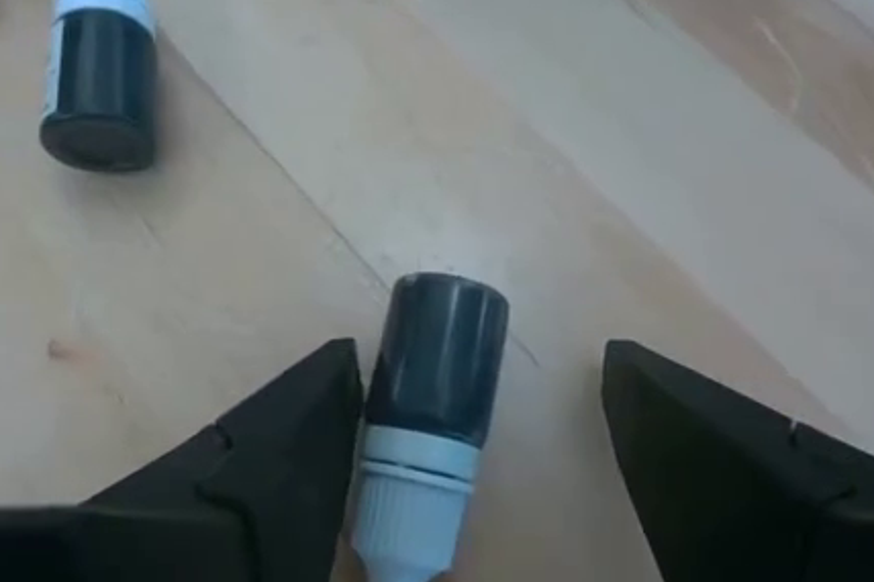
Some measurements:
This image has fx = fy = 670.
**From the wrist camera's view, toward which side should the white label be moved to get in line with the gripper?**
right

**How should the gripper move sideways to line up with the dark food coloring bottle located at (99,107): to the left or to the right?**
left

